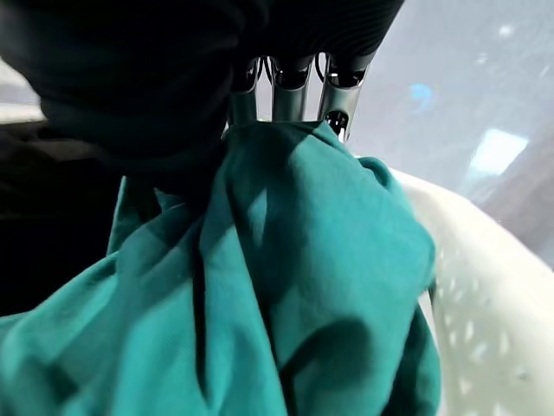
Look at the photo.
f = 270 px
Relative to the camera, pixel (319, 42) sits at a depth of 7.0 cm.
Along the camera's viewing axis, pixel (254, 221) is 7.0 cm out.
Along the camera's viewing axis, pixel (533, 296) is 10.2 cm out.
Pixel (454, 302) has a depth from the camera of 11.0 cm.
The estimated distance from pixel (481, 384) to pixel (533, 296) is 4.0 cm.
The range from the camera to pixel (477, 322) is 9.8 cm.
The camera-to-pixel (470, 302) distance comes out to 10.8 cm.
